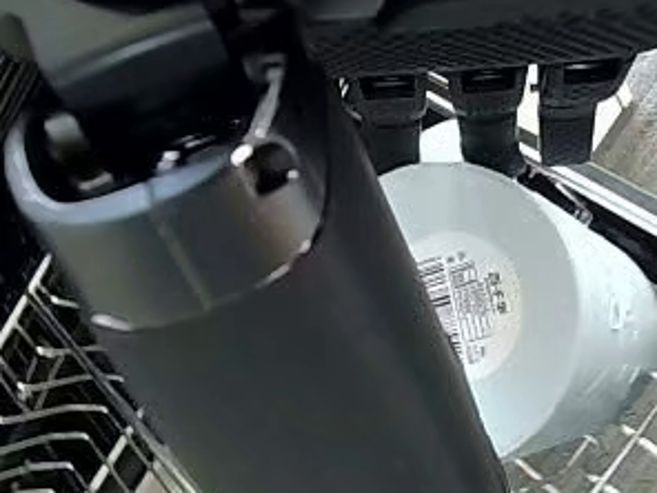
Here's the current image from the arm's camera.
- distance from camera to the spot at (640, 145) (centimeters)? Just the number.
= 69.8
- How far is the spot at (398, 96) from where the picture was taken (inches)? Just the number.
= 5.6
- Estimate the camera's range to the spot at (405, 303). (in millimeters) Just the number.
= 62
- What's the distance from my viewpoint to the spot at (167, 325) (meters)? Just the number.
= 0.055
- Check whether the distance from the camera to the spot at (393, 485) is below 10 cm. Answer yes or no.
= Yes
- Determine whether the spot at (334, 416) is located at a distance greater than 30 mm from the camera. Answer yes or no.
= Yes
